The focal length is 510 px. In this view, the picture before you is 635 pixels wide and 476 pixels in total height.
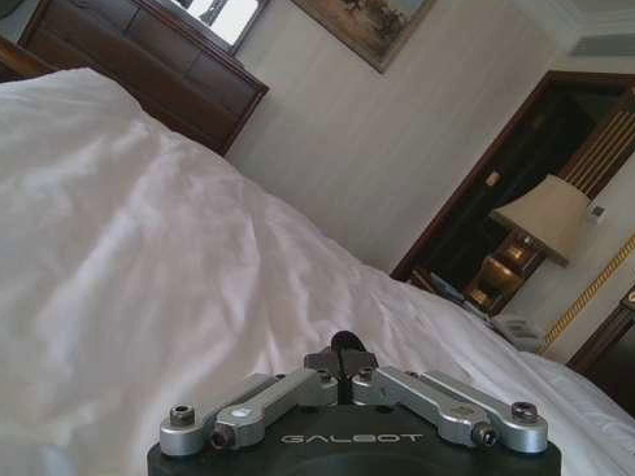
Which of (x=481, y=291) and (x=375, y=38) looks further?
(x=375, y=38)

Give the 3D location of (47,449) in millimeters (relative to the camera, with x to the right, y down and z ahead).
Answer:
(-152, 119, 282)

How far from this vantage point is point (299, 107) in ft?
10.915

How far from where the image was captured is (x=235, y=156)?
3352mm

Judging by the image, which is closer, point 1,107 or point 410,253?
point 1,107

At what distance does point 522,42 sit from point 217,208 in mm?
3260

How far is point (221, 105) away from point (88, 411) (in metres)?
2.604

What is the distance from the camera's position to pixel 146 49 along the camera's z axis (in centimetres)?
260.7

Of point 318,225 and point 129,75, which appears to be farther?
point 318,225

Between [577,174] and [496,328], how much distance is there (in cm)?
110.6

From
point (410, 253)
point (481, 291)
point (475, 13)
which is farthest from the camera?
point (410, 253)

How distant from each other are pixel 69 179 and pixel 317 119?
9.407 ft

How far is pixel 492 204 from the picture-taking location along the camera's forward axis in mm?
3611

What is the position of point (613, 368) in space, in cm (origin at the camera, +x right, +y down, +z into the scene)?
(115.8, 51.3, 200.4)

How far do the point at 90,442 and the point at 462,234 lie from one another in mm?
3576

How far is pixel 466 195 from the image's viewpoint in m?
3.622

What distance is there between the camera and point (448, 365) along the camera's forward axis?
1.098 metres

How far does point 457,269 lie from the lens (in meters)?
3.733

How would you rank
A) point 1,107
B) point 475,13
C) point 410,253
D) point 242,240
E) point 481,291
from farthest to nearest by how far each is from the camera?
point 410,253 > point 475,13 > point 481,291 > point 242,240 > point 1,107

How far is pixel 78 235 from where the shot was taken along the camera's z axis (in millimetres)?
515

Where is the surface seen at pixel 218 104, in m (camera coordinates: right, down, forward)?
(-0.533, -0.723, 2.766)

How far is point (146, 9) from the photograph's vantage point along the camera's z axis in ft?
8.362

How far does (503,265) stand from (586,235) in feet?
1.448
